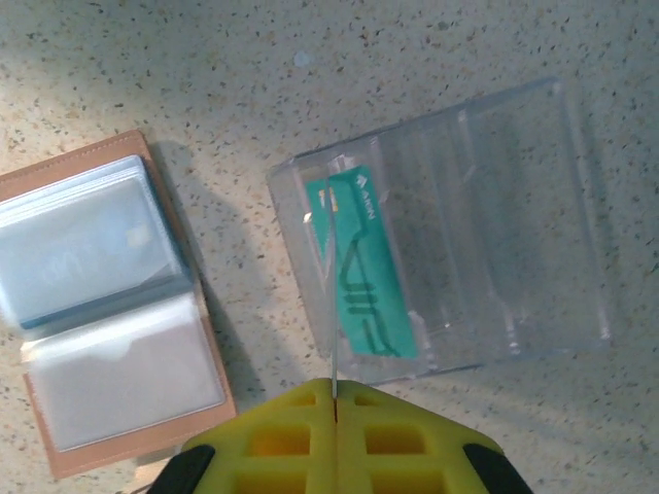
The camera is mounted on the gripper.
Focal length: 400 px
How far does the surface at 115,19 lie from the point of view of this shot, in cm? Use a full sentence.
Answer: In this image, the depth of the surface at 115,19 is roughly 19.6 centimetres.
Could you work out the distance between the surface at 486,331 and the surface at 456,275, in cm? Use a full sentence.
Answer: The distance separating the surface at 486,331 and the surface at 456,275 is roughly 3.6 centimetres.
The surface at 486,331 is how far from the camera, in cm? Use a full sentence.
Answer: The estimated depth of the surface at 486,331 from the camera is 21.8 centimetres.
What is the depth value of the surface at 495,142, in cm? Use a full sentence.
Answer: From the lens, the surface at 495,142 is about 20.4 centimetres away.
